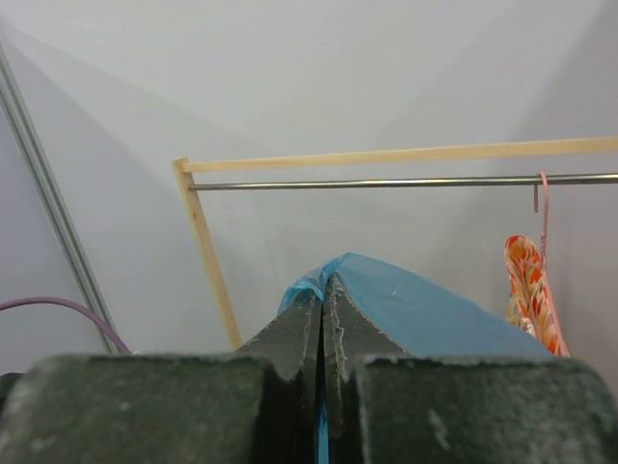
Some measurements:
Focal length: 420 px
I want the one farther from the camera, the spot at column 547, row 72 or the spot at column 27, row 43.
spot at column 27, row 43
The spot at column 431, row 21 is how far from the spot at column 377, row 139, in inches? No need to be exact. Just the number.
8
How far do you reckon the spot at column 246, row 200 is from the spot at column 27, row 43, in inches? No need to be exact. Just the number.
21
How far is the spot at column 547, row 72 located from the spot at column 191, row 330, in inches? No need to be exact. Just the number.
35
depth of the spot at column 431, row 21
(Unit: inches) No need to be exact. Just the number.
24
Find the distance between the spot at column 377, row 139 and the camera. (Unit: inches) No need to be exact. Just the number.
28
